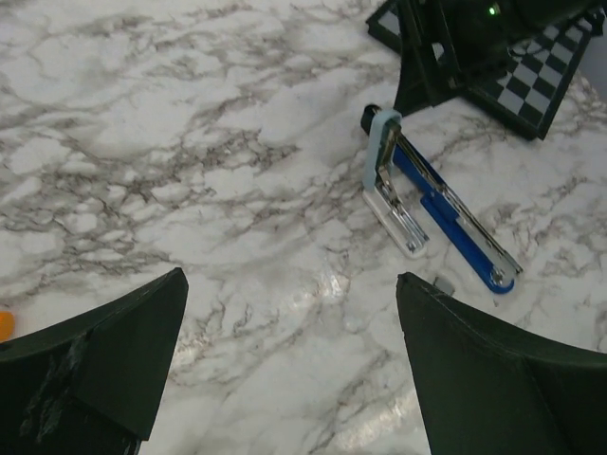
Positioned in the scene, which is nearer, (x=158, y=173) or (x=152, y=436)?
(x=152, y=436)

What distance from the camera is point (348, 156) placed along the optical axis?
0.478 m

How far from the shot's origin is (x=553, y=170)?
544mm

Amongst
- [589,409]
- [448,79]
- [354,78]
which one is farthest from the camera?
[354,78]

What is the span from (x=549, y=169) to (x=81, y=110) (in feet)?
2.081

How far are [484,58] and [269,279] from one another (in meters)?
0.298

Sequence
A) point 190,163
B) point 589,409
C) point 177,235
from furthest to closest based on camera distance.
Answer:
point 190,163
point 177,235
point 589,409

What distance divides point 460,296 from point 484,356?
38.9 cm

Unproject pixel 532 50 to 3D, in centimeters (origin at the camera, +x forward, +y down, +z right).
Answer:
(61.0, -30.1, 37.7)

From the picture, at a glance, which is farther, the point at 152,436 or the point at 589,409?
the point at 152,436

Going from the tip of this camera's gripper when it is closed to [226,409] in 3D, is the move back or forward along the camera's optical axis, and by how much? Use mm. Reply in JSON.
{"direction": "forward", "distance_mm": 192}

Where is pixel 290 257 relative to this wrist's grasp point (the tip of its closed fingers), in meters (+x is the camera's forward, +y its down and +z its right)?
(0.262, 0.009, -0.011)

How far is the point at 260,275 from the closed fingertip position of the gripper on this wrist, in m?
0.252

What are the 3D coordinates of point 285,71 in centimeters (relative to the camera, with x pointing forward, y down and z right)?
(51.2, -22.2, -2.9)

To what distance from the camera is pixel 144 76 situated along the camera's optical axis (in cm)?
46.3

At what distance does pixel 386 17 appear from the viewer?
0.568 metres

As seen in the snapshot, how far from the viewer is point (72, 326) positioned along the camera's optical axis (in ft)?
0.287

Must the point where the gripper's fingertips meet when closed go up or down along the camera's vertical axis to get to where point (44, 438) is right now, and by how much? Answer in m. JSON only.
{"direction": "down", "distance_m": 0.020}

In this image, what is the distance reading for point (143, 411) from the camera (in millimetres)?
108

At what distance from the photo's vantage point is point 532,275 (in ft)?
1.530

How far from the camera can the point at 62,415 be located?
72 mm

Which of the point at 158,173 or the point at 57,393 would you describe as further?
the point at 158,173

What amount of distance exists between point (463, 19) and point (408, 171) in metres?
0.188

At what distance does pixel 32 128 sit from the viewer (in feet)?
1.337

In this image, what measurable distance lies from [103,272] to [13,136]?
189mm

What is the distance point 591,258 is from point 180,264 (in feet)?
1.727

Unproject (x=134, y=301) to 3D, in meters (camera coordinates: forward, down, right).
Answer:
(0.105, 0.020, -0.049)
